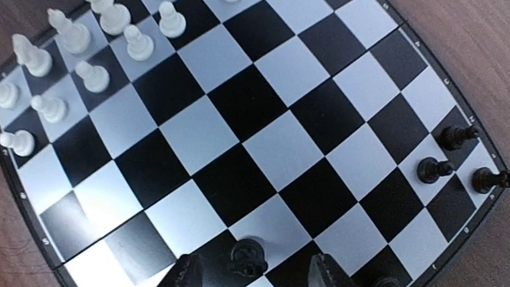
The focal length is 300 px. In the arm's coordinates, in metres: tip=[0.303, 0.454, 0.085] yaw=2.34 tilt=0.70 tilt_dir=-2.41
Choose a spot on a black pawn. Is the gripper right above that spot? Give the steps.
Black pawn: pixel (483, 180)
Where the gripper would land: (252, 248)
Gap right in the image ≈ 0.146 m
Gap up in the image ≈ 0.023 m
Image right, in the arm's axes = (cos(yaw), sin(yaw)) = (cos(2.34), sin(2.34)) = (-0.696, 0.718)
Image up, in the arm's axes = (-sin(yaw), cos(yaw)) = (-0.718, -0.696)
Move = gap right × image right + gap up × image up = 0.146 × (-0.696, 0.718) + 0.023 × (-0.718, -0.696) = (-0.118, 0.089) m
New position = tip + move = (0.303, 0.454) + (-0.118, 0.089) = (0.185, 0.543) m
Length of the move = √((-0.118)² + 0.089²) = 0.148 m
Lined up (within 0.02 m)? 0.148 ≥ 0.02, so no
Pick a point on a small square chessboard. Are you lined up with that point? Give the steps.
Small square chessboard: pixel (278, 126)
Where the gripper would land: (252, 248)
Gap right in the image ≈ 0.015 m
Gap up in the image ≈ 0.062 m
Image right, in the arm's axes = (cos(yaw), sin(yaw)) = (cos(2.34), sin(2.34)) = (-0.696, 0.718)
Image up, in the arm's axes = (-sin(yaw), cos(yaw)) = (-0.718, -0.696)
Move = gap right × image right + gap up × image up = 0.015 × (-0.696, 0.718) + 0.062 × (-0.718, -0.696) = (-0.055, -0.032) m
New position = tip + move = (0.303, 0.454) + (-0.055, -0.032) = (0.248, 0.422) m
Length of the move = √((-0.055)² + (-0.032)²) = 0.064 m
Lined up (within 0.02 m)? 0.064 ≥ 0.02, so no
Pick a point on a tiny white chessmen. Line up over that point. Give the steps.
Tiny white chessmen: pixel (76, 39)
Where the gripper would land: (252, 248)
Gap right in the image ≈ -0.105 m
Gap up in the image ≈ 0.113 m
Image right, in the arm's axes = (cos(yaw), sin(yaw)) = (cos(2.34), sin(2.34)) = (-0.696, 0.718)
Image up, in the arm's axes = (-sin(yaw), cos(yaw)) = (-0.718, -0.696)
Move = gap right × image right + gap up × image up = -0.105 × (-0.696, 0.718) + 0.113 × (-0.718, -0.696) = (-0.008, -0.154) m
New position = tip + move = (0.303, 0.454) + (-0.008, -0.154) = (0.295, 0.300) m
Length of the move = √((-0.008)² + (-0.154)²) = 0.154 m
Already lined up (within 0.02 m)? 0.154 ≥ 0.02, so no
